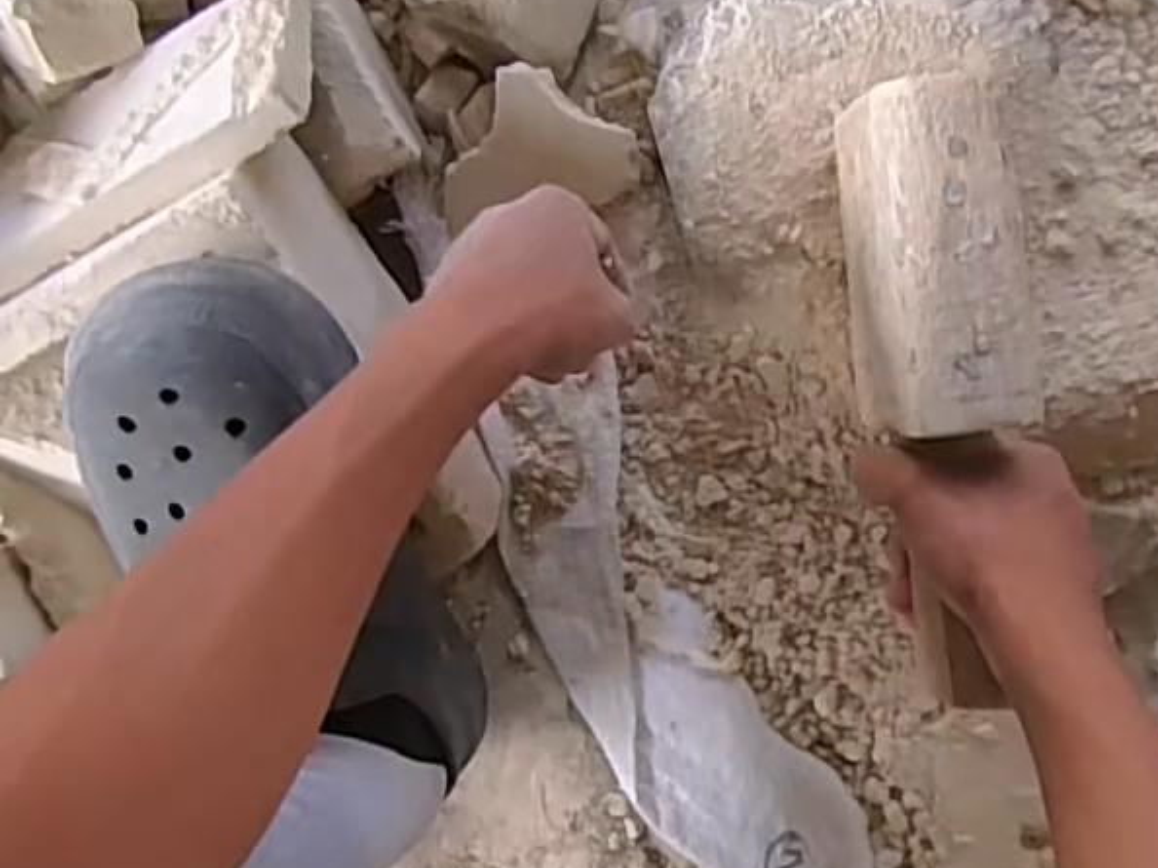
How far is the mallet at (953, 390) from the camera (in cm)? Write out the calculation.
Edges: (912, 77), (989, 707)
True size ~ 24.9 cm
Size in the image = sqrt((989 - 912)**2 + (707 - 77)**2) = 635 px
Focal length ~ 1140 px
Depth = focal length * true size / size in the image = 1140 * 24.9 / 635 = 44.7 cm
